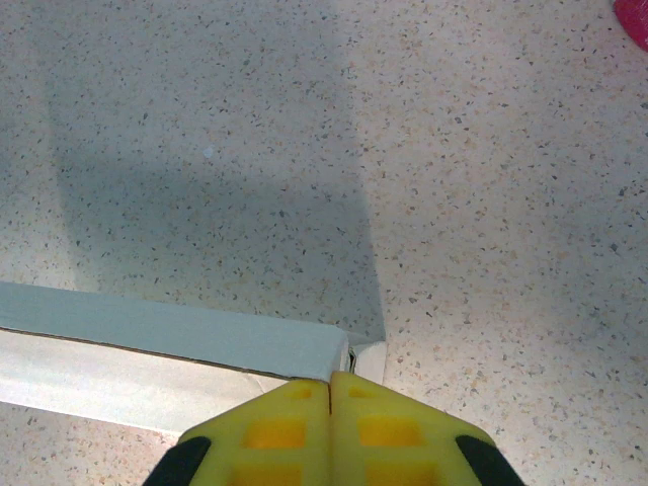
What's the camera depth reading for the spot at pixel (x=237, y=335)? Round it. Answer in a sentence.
It's roughly 11 centimeters from the lens.
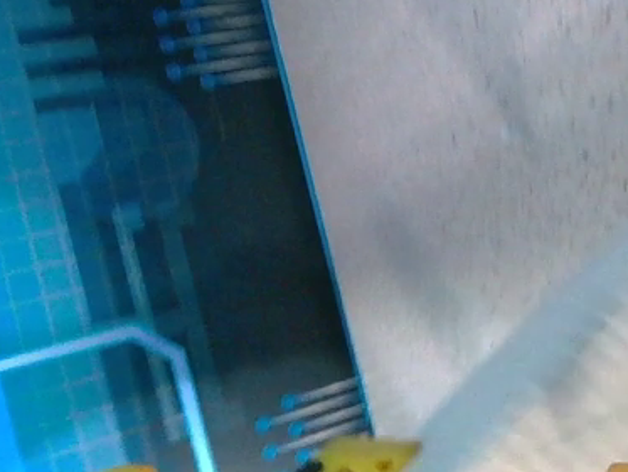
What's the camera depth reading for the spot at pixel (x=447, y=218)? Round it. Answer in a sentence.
It's roughly 48 centimeters from the lens.
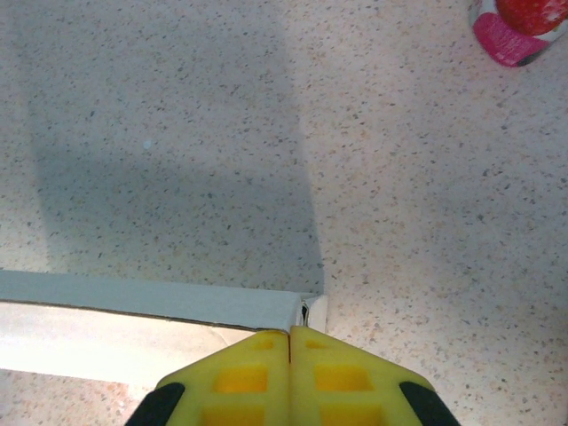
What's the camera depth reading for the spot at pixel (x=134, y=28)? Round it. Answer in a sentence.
It's roughly 31 centimeters from the lens.
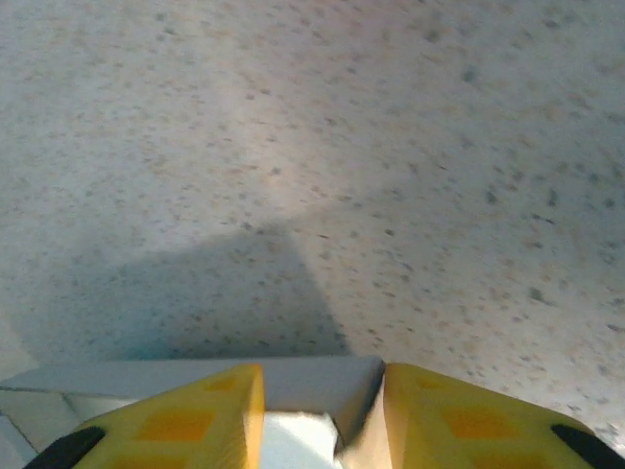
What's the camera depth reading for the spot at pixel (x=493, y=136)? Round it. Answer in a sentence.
It's roughly 12 centimeters from the lens.
